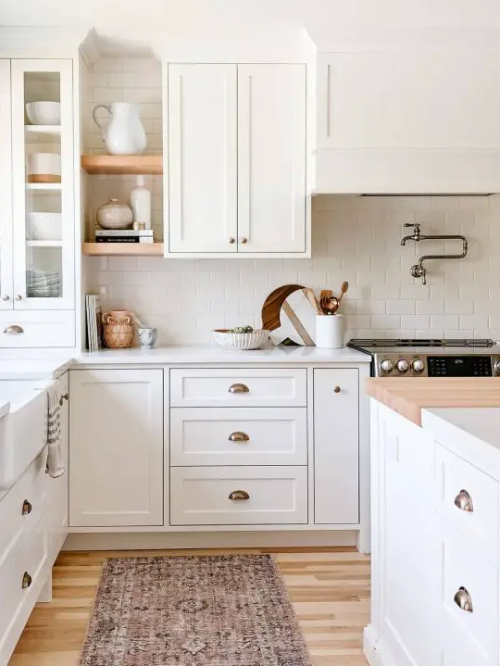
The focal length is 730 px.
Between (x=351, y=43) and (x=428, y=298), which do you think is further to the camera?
(x=428, y=298)

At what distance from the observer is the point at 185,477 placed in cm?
342

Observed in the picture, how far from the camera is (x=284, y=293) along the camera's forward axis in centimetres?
396

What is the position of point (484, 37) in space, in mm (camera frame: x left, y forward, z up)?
(-1113, 3501, 1405)

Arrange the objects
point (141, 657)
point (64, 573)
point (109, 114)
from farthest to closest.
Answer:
point (109, 114) → point (64, 573) → point (141, 657)

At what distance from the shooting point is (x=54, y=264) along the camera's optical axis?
3540mm

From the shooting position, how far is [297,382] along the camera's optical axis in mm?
3451

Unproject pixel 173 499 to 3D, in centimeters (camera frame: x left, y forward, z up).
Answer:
(36, 342, -77)

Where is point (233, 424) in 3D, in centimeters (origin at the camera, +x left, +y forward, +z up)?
(8, 344, -43)

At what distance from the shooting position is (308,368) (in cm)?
345

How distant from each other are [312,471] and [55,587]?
1253mm

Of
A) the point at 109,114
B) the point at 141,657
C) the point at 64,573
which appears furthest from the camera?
the point at 109,114

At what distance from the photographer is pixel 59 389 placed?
121 inches

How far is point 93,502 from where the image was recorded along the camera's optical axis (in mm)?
3388

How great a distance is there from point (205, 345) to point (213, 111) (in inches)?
47.8

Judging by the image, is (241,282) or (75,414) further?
(241,282)

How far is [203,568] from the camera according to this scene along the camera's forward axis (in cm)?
328

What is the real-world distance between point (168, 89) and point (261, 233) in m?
0.85

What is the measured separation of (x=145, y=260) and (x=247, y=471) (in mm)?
1263

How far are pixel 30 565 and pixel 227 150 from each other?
211 centimetres

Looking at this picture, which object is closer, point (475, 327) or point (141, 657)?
point (141, 657)

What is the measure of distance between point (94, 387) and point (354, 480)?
4.22ft

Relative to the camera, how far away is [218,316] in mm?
3969
